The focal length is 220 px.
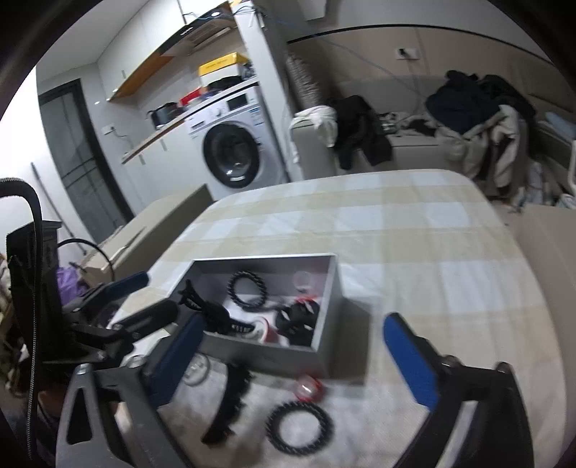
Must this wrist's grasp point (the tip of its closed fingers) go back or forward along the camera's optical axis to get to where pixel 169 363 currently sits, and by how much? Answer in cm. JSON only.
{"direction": "back", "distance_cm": 6.0}

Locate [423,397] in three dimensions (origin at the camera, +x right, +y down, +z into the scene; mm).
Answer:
(49, 56, 60)

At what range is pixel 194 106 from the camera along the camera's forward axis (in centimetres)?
124.0

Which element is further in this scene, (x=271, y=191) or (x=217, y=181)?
(x=217, y=181)

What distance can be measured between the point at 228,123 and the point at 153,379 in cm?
143.4

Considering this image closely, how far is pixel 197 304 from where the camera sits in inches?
7.86

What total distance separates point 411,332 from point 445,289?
6.18 inches

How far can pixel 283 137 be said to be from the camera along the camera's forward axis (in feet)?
4.085

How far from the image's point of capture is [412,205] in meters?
0.334

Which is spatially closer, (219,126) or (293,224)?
(293,224)

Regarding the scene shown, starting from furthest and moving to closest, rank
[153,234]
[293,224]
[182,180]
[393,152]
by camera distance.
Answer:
1. [182,180]
2. [393,152]
3. [153,234]
4. [293,224]

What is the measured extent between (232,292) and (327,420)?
0.176 metres

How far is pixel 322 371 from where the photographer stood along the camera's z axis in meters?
0.155

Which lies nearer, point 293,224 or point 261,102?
point 293,224

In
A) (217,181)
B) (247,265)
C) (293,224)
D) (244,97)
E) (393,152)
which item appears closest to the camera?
(247,265)

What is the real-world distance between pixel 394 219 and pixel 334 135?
81.9 centimetres

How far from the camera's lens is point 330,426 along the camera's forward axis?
0.437 ft

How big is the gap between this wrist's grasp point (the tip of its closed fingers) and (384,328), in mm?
53

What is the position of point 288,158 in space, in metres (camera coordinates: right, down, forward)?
(-0.039, -0.580, 1.333)

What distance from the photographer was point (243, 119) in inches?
45.91

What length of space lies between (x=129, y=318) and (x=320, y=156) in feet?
3.554

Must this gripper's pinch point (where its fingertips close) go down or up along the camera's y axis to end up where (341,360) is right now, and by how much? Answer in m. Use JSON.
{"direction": "down", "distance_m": 0.064}

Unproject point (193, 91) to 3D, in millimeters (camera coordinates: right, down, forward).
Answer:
(-915, -1430, 1465)

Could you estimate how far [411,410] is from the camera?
12.2 cm

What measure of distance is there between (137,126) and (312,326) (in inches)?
113.29

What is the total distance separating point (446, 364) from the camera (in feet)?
0.198

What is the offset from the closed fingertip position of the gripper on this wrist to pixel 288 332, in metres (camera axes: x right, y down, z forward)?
(-0.007, 0.035, 0.055)
